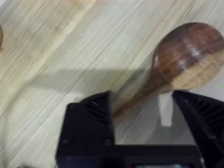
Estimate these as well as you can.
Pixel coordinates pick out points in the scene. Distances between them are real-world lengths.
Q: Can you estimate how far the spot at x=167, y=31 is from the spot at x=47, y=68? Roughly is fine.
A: 156 mm
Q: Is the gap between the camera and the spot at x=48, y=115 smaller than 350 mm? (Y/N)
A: Y
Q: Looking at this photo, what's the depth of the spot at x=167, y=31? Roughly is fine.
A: 211 mm
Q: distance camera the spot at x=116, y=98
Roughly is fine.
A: 208 mm
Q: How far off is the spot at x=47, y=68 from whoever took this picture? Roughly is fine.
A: 211 mm
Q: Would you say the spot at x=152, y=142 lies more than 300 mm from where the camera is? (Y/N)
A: N
